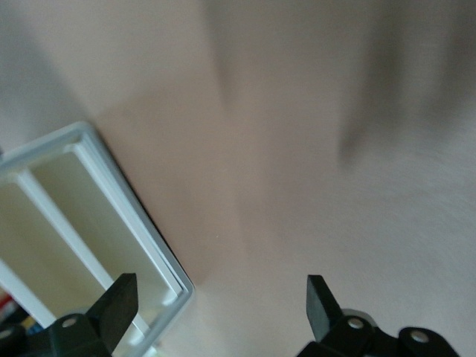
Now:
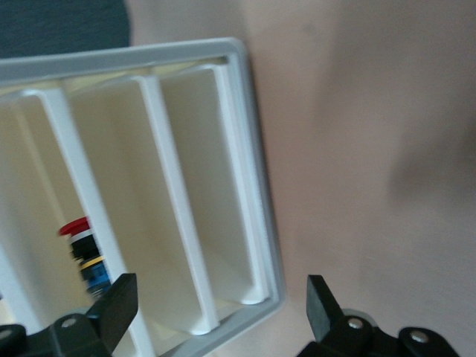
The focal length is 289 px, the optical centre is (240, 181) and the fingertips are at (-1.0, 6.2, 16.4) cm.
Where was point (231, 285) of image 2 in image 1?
[152, 296]
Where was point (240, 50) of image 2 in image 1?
[88, 128]
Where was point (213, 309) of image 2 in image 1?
[142, 318]
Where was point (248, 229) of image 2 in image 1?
[145, 249]
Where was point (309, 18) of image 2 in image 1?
[125, 105]
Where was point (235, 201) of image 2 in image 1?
[128, 232]
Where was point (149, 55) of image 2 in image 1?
[16, 158]
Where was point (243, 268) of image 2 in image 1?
[155, 279]
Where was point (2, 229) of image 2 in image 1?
out of view
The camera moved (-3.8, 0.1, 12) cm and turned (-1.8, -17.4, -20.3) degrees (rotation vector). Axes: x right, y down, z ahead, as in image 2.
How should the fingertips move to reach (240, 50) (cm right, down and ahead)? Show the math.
Match in image 1: (88, 128)
Lens distortion: small
Corrected for the turn = (88, 128) rotated by (1.8, 17.4, 20.3) degrees = (211, 93)
Shift in y = 93 - 50 = 43 px
Pixels from centre = 93 - 181 = -88 px
Depth = (focal length * move down - pixels from centre * move ahead) / shift = (289 * 0.1 - (-88) * 12) / 43 = (28.9 - (-1056)) / 43 = 1084.9 / 43 = 25.2 cm
Right of the camera = (x - centre x) * depth / focal length = (240 - 240) * 25.2 / 289 = 0.0 cm
Down from the camera = (y - centre y) * depth / focal length = (50 - 181) * 25.2 / 289 = -11.4 cm
Offset = (right, down, depth) - fingertips = (0.0, -11.4, 25.2) - (-1.0, 6.2, 16.4) = (1.0, -17.6, 8.8) cm
Would closing now pinch that exact spot? no
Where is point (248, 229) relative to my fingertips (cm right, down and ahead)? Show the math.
Match in image 1: (145, 249)
Lens distortion: small
Corrected for the turn = (145, 249) rotated by (1.8, 17.4, 20.3) degrees = (220, 216)
Shift in x = 220 - 248 = -28 px
Pixels from centre = 220 - 240 = -20 px
Depth = (focal length * move right - pixels from centre * move ahead) / shift = (289 * (-3.8) - (-20) * 12) / (-28) = (-1098.2 - (-240)) / (-28) = -858.2 / (-28) = 30.7 cm
Right of the camera = (x - centre x) * depth / focal length = (248 - 240) * 30.7 / 289 = 0.8 cm
Down from the camera = (y - centre y) * depth / focal length = (229 - 181) * 30.7 / 289 = 5.1 cm
Offset = (right, down, depth) - fingertips = (0.8, 5.1, 30.7) - (-1.0, 6.2, 16.4) = (1.8, -1.1, 14.3) cm
Would closing now pinch that exact spot? no
